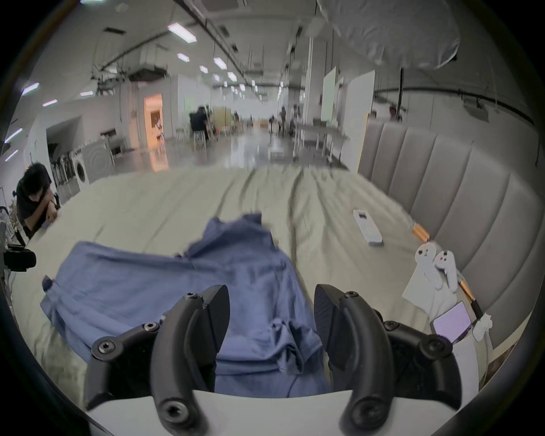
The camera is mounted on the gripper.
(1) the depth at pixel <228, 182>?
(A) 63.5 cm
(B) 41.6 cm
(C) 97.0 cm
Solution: A
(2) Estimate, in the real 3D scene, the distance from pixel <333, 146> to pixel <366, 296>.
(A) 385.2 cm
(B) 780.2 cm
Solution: A
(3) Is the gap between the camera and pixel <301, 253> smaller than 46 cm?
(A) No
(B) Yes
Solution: B
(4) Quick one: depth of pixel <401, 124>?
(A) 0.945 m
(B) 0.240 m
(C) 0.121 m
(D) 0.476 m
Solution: D
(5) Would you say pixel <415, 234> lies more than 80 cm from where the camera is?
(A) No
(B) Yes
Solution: A
